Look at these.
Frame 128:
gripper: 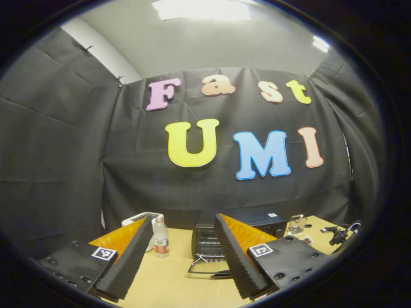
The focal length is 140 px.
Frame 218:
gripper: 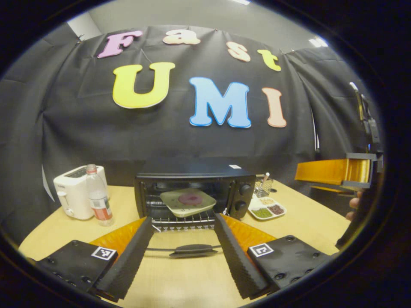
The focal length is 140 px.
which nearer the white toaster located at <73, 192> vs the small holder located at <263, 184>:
white toaster
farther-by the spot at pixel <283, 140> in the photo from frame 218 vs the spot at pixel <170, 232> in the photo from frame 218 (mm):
514
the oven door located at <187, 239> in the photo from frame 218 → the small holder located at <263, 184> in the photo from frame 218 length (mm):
438
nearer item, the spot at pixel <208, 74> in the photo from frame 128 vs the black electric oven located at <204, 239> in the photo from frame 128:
black electric oven located at <204, 239> in the photo from frame 128
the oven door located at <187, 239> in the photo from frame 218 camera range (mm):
329
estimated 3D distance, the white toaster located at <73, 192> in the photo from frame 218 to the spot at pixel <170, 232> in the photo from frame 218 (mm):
351
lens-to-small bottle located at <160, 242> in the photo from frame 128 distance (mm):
412
